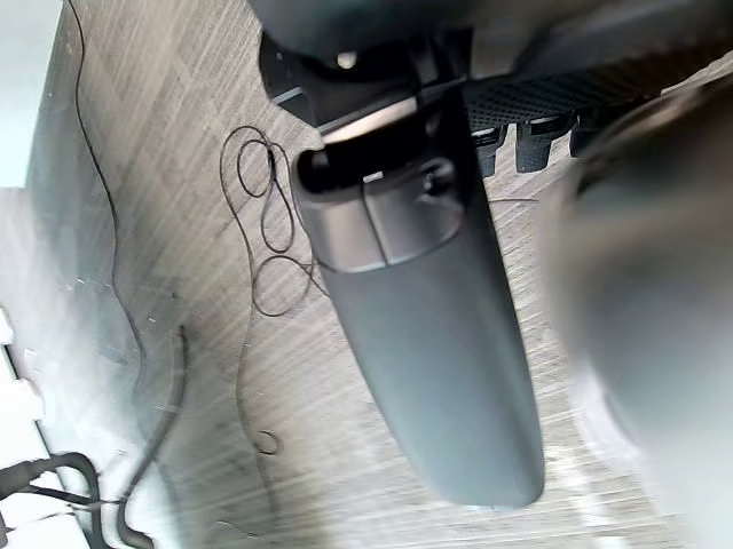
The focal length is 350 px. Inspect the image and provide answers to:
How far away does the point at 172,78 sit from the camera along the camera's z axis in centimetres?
89.3

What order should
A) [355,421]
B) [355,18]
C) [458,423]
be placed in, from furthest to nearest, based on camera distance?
[355,421]
[458,423]
[355,18]

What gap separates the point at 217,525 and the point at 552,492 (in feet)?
3.130

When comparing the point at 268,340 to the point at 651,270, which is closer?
the point at 651,270

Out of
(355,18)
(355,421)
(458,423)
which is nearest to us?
(355,18)

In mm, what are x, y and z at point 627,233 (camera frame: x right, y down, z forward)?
(46, -8, 63)

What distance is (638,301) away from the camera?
0.061 meters

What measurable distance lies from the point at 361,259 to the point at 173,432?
1.259 m

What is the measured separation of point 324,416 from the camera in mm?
833

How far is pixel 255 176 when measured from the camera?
828 mm

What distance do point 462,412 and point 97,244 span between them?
135.5cm

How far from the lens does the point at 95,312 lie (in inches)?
44.10

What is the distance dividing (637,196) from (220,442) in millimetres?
1141

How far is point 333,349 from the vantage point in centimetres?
80.0

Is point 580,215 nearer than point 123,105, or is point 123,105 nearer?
point 580,215

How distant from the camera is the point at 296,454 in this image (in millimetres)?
879

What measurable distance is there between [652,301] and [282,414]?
3.075ft

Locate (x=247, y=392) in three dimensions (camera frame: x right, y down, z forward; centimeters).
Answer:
(-33.8, 30.7, 91.6)

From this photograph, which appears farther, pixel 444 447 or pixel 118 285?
pixel 118 285

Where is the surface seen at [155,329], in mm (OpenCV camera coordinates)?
(-653, 155, 1023)

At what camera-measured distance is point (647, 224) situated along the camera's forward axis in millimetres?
61

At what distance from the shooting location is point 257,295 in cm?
86.7

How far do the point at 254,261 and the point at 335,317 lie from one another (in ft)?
0.838
